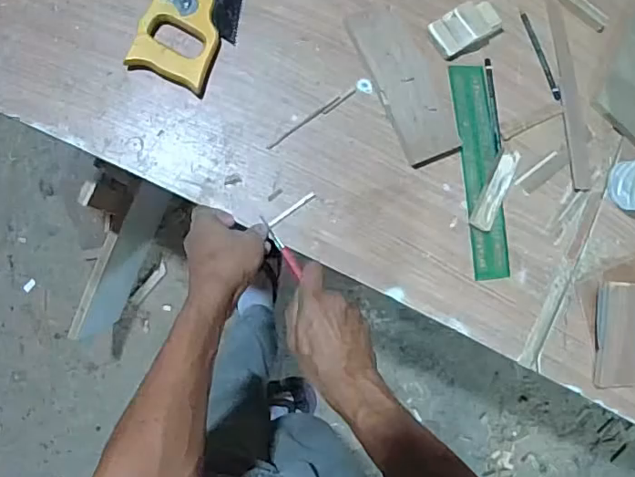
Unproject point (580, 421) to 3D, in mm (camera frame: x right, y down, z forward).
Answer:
(760, 505, 1424)

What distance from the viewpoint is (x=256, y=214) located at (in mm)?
598

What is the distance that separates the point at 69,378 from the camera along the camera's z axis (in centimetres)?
128.5

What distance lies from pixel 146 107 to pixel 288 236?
0.217 meters

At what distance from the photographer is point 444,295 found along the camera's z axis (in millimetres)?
618

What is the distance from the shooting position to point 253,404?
35.40 inches

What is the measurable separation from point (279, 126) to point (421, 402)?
0.985m

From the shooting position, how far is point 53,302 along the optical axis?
129.5cm

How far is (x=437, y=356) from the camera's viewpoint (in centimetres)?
139.5

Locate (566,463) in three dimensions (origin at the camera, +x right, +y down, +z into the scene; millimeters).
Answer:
(732, 637, 1427)

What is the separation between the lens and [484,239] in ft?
2.057

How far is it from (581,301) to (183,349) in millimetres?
484

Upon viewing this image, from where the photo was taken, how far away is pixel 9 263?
4.250ft

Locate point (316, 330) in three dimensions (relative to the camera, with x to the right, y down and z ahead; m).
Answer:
(-0.001, 0.088, 0.536)

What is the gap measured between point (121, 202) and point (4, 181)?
603 mm

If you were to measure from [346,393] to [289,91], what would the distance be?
0.331 metres

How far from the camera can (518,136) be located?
0.639 metres
